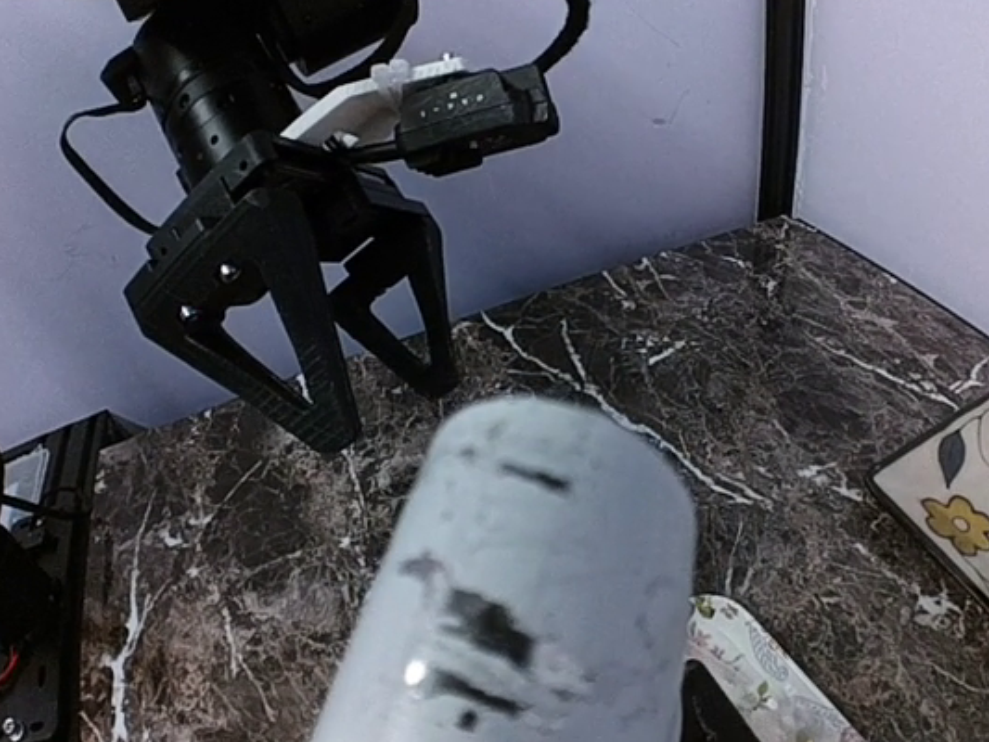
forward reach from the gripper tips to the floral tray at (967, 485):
0.207 m
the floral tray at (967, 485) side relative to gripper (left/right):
right
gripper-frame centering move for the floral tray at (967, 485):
right 0.252 m, then down 0.121 m
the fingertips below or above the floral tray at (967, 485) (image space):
below
